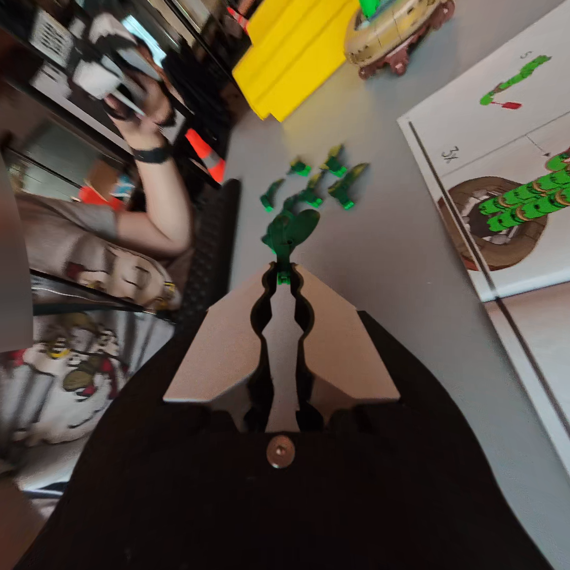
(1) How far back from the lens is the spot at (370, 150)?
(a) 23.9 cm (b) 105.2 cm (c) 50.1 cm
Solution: a
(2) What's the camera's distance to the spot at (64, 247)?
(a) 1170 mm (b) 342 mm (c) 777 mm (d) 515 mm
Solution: b
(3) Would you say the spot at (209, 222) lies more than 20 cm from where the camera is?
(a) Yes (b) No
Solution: a
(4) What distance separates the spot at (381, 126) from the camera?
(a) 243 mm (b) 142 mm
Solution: a
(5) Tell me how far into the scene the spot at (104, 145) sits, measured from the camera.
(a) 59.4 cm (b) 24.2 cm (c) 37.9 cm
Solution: a
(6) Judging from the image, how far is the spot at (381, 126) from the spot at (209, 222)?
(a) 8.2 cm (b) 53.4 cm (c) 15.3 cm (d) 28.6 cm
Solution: d
